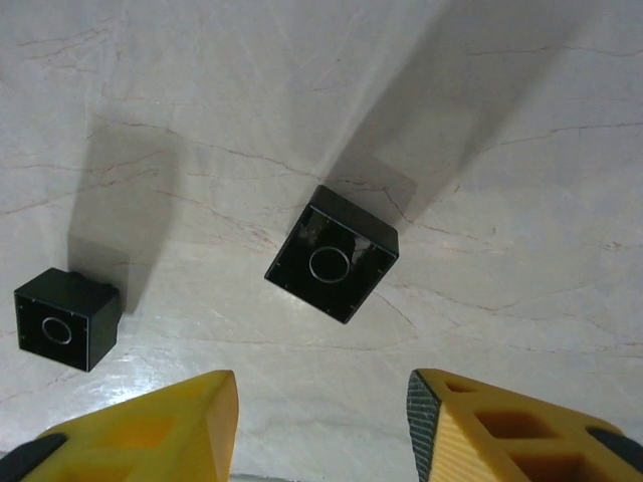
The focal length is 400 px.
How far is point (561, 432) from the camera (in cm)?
6.2
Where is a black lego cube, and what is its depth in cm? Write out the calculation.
Location: (338, 251)
Opposite edges: (309, 302), (364, 211)
Apparent size = sqrt((364 - 309)**2 + (302 - 211)**2) = 106 px
True size ~ 3.5 cm
Distance from the camera = focal length * true size / apparent size = 400 * 3.5 / 106 = 13.2 cm
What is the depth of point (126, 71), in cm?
13.1
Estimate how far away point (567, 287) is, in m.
0.138
